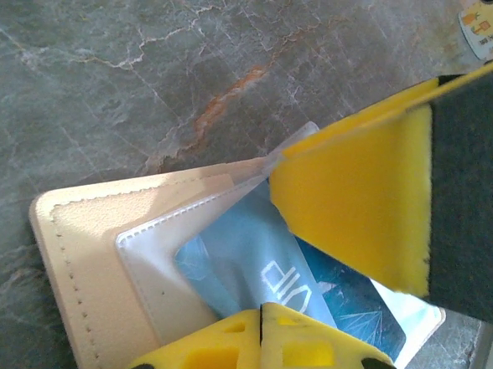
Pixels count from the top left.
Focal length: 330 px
From where the fingers are now, what move reaches the card holder at 82,243? Give all three directions. I need it in cm. You'd move 4.4 centimetres to the left, 2.9 centimetres up and 0.4 centimetres back.
